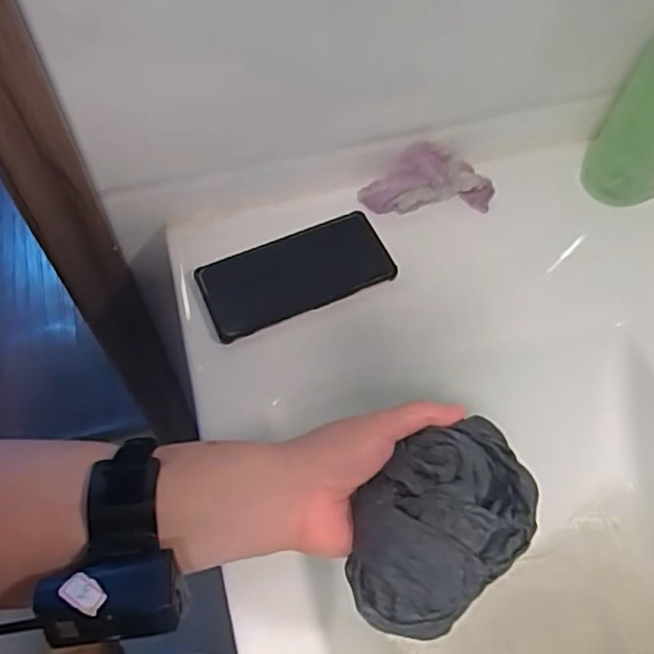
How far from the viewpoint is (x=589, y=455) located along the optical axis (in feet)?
1.939

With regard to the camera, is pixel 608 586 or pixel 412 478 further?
pixel 608 586

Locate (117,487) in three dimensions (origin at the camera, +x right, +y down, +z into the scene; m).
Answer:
(-0.112, 0.084, 0.341)

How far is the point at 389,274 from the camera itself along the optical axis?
0.576 metres

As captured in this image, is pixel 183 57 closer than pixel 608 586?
Yes

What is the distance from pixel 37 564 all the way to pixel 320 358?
0.899 ft

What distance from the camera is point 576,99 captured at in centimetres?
61.9

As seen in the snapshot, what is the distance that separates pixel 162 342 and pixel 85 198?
0.220 meters

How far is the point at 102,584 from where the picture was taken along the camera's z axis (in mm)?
316

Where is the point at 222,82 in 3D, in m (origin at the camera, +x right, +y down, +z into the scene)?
(-0.082, -0.191, 0.481)

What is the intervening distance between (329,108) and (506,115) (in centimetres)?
19.9

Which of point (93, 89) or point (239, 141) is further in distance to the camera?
point (239, 141)

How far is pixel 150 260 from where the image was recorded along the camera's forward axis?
64.2 centimetres

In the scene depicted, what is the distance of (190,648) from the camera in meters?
1.218

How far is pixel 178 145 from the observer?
20.61 inches

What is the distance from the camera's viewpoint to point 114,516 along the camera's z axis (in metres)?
0.336

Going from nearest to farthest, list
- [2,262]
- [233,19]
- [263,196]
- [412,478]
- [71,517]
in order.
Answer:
1. [71,517]
2. [412,478]
3. [233,19]
4. [263,196]
5. [2,262]

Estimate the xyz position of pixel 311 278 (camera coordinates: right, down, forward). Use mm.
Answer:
(-15, -44, 569)

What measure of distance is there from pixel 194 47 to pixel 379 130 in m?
0.197

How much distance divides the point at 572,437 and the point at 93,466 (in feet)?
1.372

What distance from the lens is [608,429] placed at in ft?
1.917

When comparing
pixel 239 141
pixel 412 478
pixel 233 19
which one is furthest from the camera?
pixel 239 141

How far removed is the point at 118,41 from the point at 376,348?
325mm
